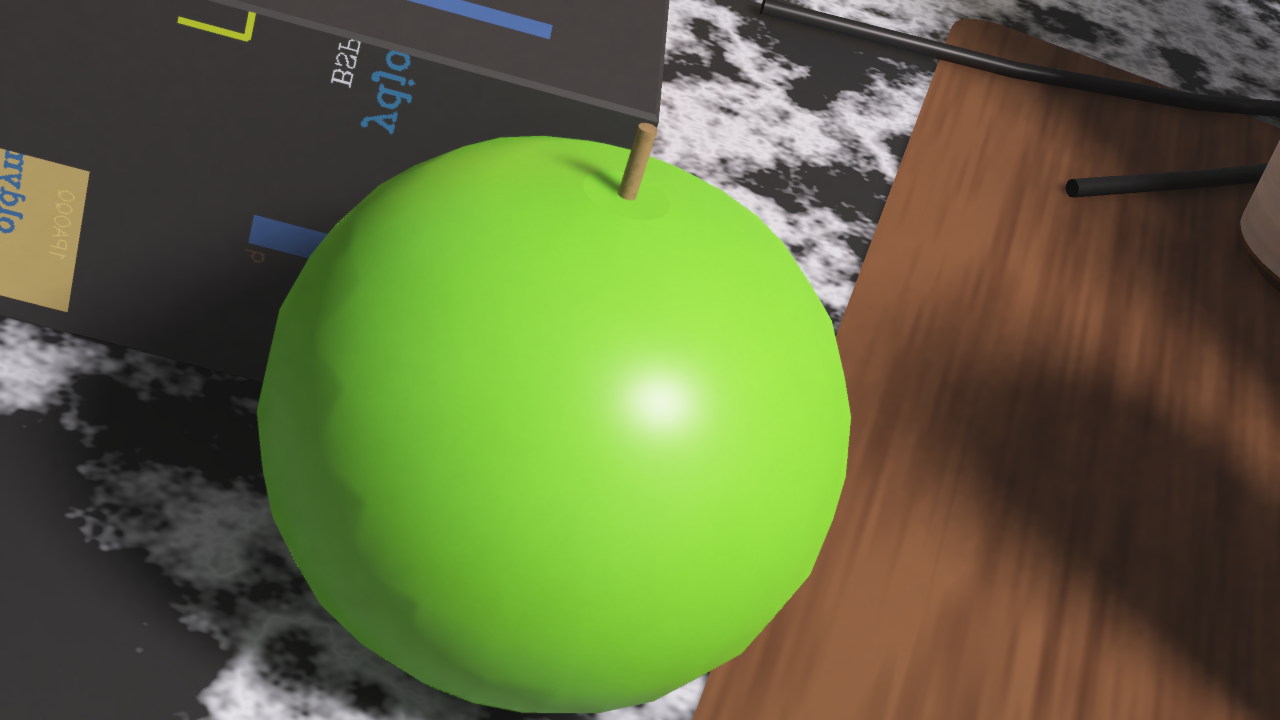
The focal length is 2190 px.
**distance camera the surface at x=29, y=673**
I'd say 29.2 cm.

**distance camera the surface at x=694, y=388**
I'd say 26.9 cm.

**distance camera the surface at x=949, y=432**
I'd say 40.2 cm.

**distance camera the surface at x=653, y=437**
I'd say 26.6 cm.

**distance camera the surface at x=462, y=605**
I'd say 27.2 cm.

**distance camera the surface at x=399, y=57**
I'd say 32.4 cm.

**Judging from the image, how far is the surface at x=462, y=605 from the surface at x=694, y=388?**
Around 4.0 cm, point to point.

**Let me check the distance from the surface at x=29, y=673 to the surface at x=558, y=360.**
About 8.7 cm, straight-line.

